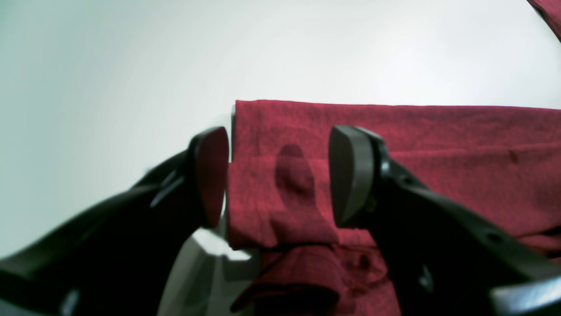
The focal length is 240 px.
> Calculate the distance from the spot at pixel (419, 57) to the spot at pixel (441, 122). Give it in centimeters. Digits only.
6.2
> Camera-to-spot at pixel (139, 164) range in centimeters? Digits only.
15.0
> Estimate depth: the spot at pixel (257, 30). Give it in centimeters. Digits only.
19.1
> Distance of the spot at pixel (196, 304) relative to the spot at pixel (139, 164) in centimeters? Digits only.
9.0
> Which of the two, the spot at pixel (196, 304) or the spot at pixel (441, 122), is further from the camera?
spot at pixel (441, 122)
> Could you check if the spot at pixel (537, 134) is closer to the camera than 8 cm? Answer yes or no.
no
